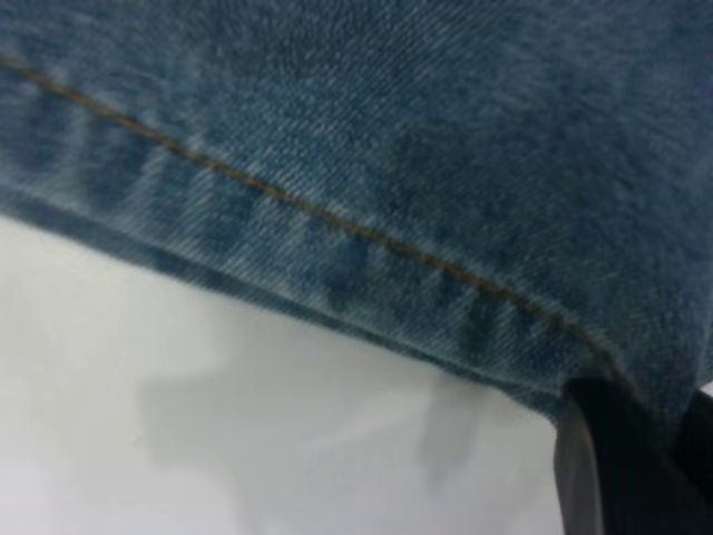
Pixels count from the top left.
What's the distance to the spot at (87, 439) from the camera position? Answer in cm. 15 cm.
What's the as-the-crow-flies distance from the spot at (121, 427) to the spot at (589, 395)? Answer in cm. 9 cm.
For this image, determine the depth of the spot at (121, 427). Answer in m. 0.14 m.
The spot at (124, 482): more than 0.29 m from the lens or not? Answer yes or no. No.
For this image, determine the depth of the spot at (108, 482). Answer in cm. 15 cm.
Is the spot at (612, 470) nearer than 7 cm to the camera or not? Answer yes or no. No.
